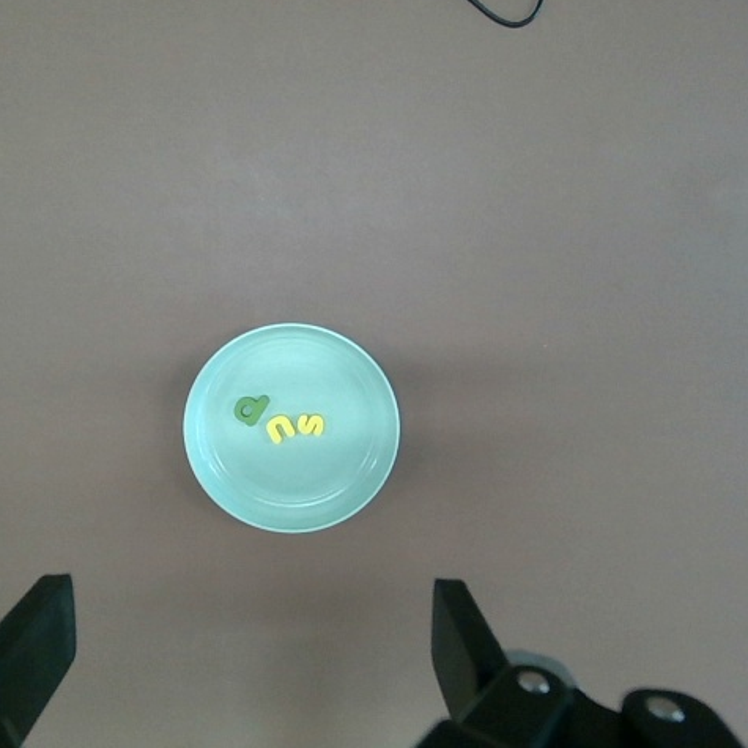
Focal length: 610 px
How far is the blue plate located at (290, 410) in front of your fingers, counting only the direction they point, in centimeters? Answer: About 41.5 centimeters.
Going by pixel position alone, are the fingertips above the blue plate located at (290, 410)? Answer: No.
